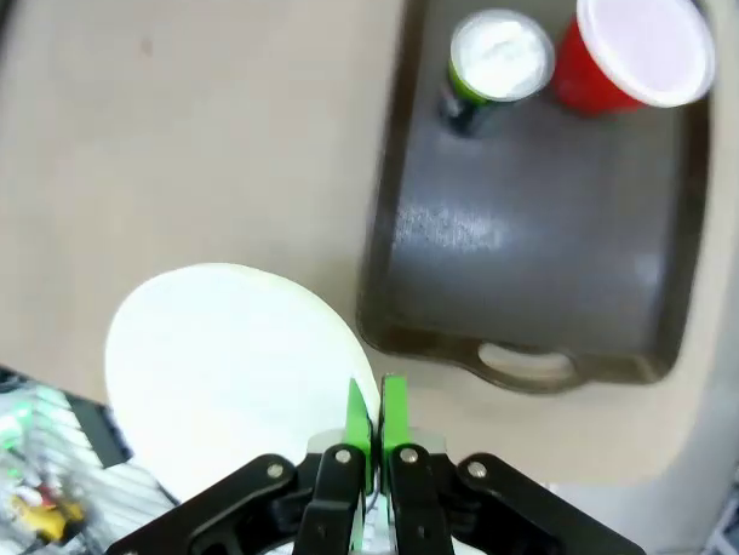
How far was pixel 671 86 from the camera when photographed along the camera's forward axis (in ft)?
0.62

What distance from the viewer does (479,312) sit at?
33.5cm

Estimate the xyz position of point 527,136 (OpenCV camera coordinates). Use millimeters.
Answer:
(121, -108, 313)

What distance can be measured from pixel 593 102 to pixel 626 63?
0.270ft

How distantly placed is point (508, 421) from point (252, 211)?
266mm

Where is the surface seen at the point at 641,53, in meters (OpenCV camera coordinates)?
(0.151, -0.124, 0.189)

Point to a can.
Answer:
[496, 63]

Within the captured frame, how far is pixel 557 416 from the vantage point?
33.4 centimetres

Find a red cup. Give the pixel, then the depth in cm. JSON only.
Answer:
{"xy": [634, 50], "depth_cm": 19.0}

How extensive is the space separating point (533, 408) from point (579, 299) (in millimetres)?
96

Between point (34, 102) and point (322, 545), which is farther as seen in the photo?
point (34, 102)

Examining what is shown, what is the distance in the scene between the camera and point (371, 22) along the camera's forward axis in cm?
30.6

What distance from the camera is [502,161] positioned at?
1.044 feet

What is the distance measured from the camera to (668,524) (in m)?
0.76

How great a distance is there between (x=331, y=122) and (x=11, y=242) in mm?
355

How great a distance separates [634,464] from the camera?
13.03 inches

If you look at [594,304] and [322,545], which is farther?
[594,304]

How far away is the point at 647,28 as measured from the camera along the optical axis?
185 mm
